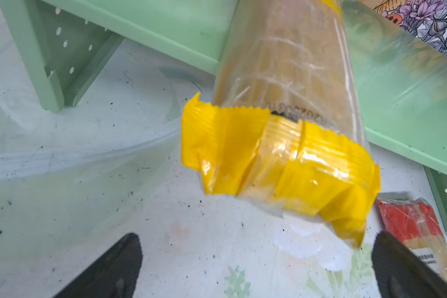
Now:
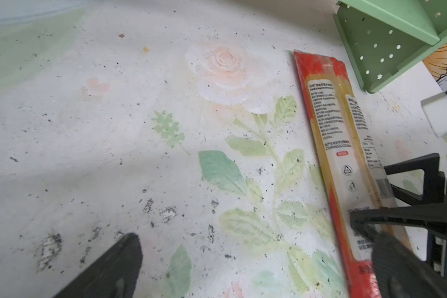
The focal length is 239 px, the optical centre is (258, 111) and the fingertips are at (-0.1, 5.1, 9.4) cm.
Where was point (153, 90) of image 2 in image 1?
[229, 237]
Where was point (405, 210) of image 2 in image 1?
out of view
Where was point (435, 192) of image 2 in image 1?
out of view
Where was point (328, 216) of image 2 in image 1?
out of view
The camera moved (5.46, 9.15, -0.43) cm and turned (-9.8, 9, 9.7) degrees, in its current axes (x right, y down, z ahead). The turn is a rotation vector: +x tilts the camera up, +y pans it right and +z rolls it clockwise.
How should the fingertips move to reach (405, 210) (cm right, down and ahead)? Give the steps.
Match in image 1: out of view, so can't triangulate
Depth ≈ 19.4 cm
Right of the camera ≈ 11.9 cm
Down from the camera ≈ 7.5 cm
Offset = (right, down, depth) - fingertips = (11.9, 7.5, 19.4) - (-0.1, 5.1, 9.4) = (12.0, 2.4, 10.0) cm
Between the fingers? no
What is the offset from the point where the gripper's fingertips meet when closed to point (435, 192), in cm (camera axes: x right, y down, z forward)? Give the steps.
Match in image 1: out of view, so can't triangulate
Depth ≈ 26.6 cm
Right of the camera ≈ 19.8 cm
Down from the camera ≈ 8.4 cm
Offset = (right, down, depth) - fingertips = (19.8, 8.4, 26.6) - (-0.1, 5.1, 9.4) = (19.9, 3.3, 17.2) cm
Between the fingers? no
